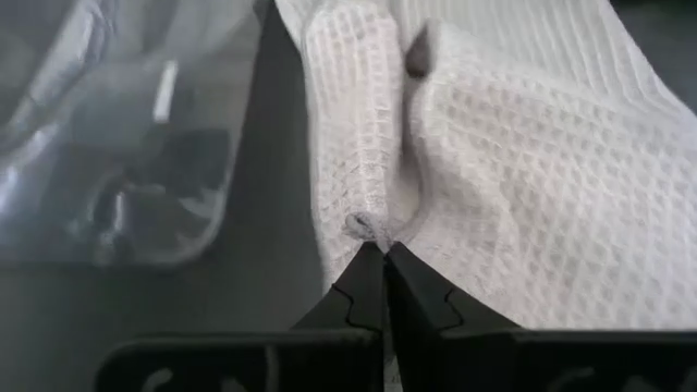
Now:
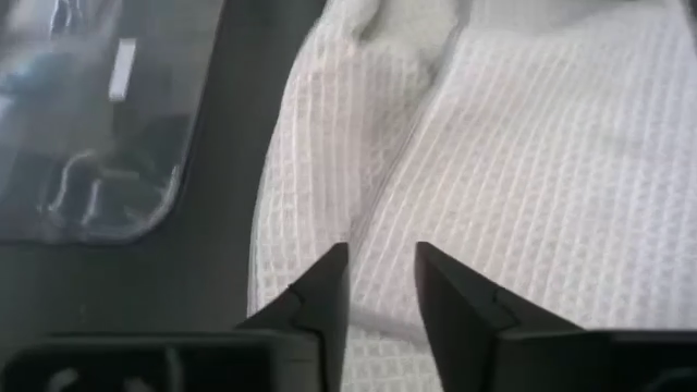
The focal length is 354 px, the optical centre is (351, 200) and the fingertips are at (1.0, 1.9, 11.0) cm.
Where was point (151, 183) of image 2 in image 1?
[197, 203]
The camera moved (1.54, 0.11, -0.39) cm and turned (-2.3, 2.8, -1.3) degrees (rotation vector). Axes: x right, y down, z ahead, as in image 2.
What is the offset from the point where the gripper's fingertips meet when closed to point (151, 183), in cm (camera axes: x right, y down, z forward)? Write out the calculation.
Match in image 1: (197, 203)
Lens distortion: small
Corrected for the turn = (197, 203) rotated by (2.3, -2.8, 1.3) degrees = (176, 185)
Parallax in x = 176 − 151 = 25 px
Pixels from centre = 176 − 351 = -175 px
Depth = (focal length × move right − pixels from centre × move ahead) ÷ parallax = (354 × 1.54 − (-175) × (-0.39)) ÷ 25 = (545.16 − 68.25) ÷ 25 = 476.91 ÷ 25 = 19.1 cm
Right of the camera = (x − centre x) × depth ÷ focal length = (151 − 351) × 19.1 ÷ 354 = -10.8 cm
Down from the camera = (y − centre y) × depth ÷ focal length = (183 − 200) × 19.1 ÷ 354 = -0.9 cm
From the fingertips = (right, down, depth) − fingertips = (-10.8, -0.9, 19.1) − (1.0, 1.9, 11.0) = (-11.8, -2.8, 8.1) cm
Between the fingers? no
